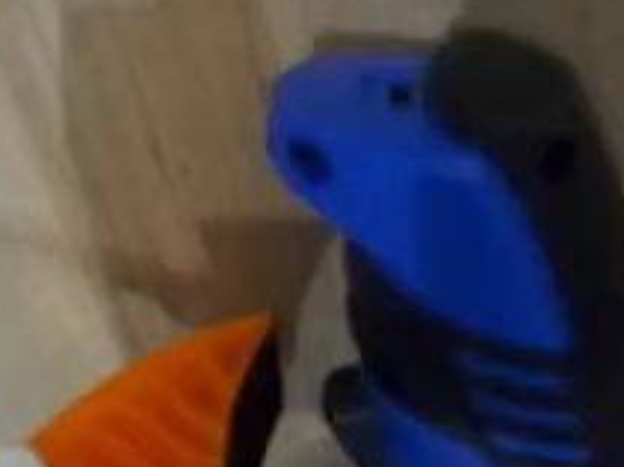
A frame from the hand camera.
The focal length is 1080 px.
the blue screwdriver at pixel (480,430) depth estimate: 6.8 inches
distance between the blue screwdriver at pixel (480,430) and the surface at (48,13): 3.7 inches
3D distance between the surface at (519,84) and the surface at (436,110): 0.6 inches
the surface at (436,110) depth value: 6.9 inches
point-to-point distance the surface at (598,1)–the surface at (155,39): 2.7 inches
